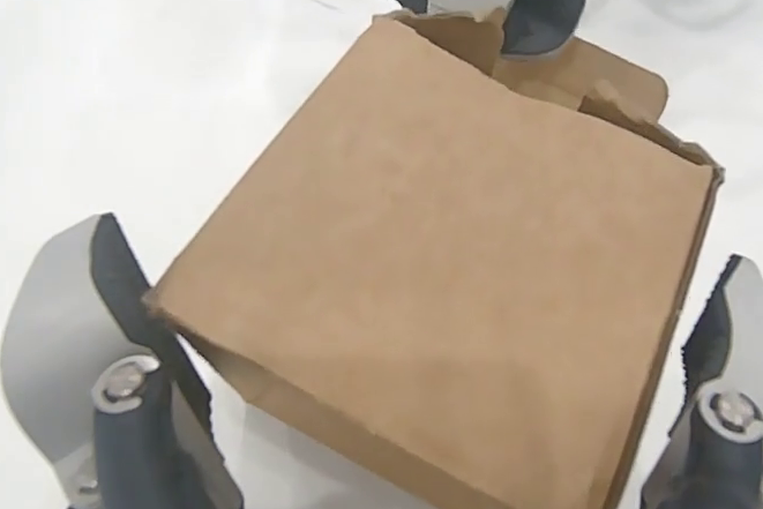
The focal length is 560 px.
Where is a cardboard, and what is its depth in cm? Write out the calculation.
Location: (449, 271)
Edges: (273, 139), (664, 356)
Span in pixels = √((664 − 273)² + (356 − 139)²) = 447 px
Actual span ≈ 8.3 cm
Depth = focal length × actual span ÷ span in pixels = 560 × 8.3 ÷ 447 = 10.4 cm
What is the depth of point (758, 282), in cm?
10.8
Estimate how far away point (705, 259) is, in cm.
19.8
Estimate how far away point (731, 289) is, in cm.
10.5
